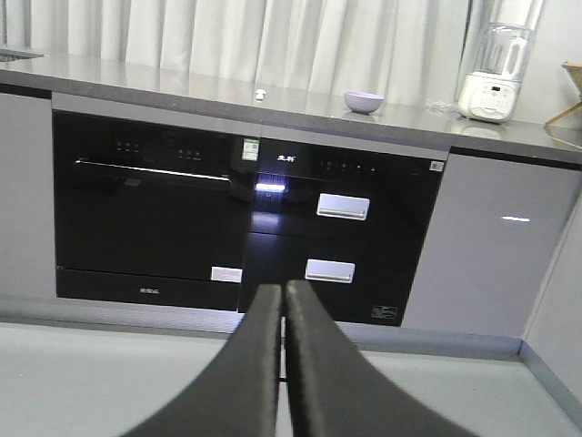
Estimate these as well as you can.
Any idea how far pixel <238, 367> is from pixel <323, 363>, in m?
approx 0.015 m
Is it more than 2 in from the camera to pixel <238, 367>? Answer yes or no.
yes
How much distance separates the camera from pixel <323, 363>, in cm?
That's 7.9 cm.
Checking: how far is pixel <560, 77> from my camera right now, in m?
Depth: 1.961 m.
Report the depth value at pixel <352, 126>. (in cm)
Around 133.0 cm.
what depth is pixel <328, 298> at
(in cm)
Around 156.2 cm.
